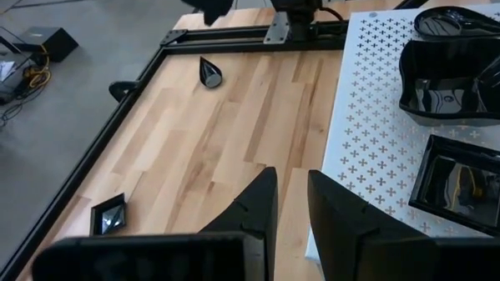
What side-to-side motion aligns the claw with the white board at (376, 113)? Close to 95 mm to the right.
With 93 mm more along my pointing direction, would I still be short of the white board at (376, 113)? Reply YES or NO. YES
